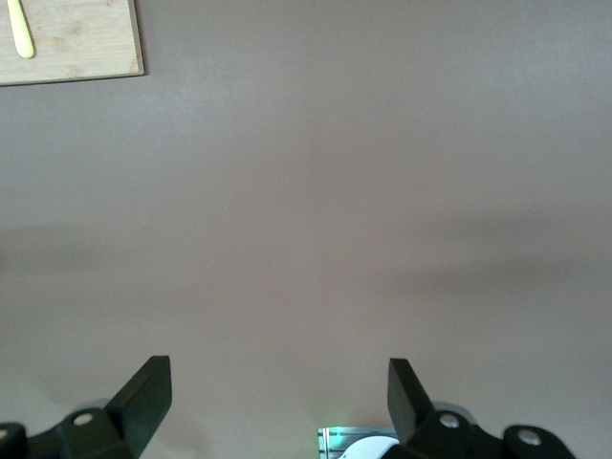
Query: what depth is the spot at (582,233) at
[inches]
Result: 21.9in
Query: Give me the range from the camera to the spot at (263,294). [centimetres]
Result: 61.8cm
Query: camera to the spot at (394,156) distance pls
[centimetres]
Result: 54.8cm
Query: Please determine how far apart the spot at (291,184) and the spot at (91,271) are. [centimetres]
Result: 37.7cm
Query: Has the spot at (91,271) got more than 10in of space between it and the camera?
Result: yes
